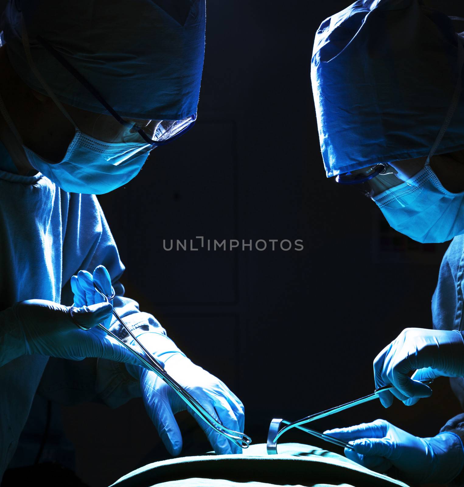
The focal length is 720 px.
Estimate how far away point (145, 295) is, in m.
1.045
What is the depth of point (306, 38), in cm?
100.2
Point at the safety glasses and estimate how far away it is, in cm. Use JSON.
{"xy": [162, 127], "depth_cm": 75.4}
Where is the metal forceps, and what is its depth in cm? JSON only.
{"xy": [171, 382], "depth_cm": 72.2}
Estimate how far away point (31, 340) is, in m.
0.715
